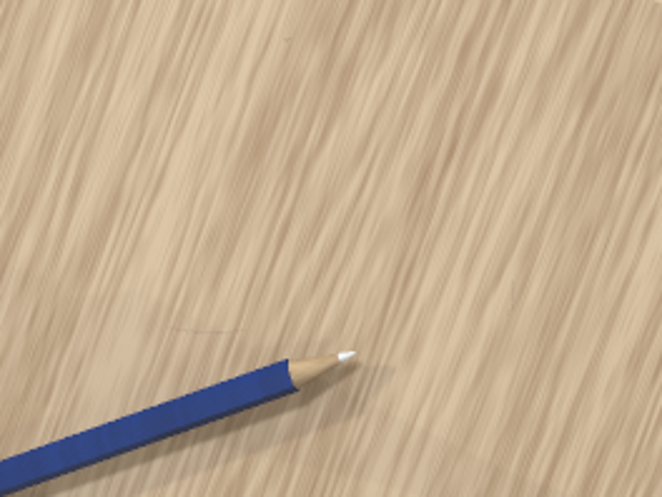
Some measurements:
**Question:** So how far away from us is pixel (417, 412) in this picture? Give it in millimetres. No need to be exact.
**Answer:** 156

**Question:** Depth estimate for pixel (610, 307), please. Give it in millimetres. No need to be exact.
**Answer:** 151

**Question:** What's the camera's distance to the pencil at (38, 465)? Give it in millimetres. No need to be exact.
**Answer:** 158

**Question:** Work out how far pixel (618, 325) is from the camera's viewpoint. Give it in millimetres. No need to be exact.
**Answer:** 150

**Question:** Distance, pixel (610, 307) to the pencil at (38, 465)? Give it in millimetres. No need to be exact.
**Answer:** 122

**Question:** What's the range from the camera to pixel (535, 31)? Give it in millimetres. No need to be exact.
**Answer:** 150

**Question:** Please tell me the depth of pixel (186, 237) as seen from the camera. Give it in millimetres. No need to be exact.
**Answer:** 160

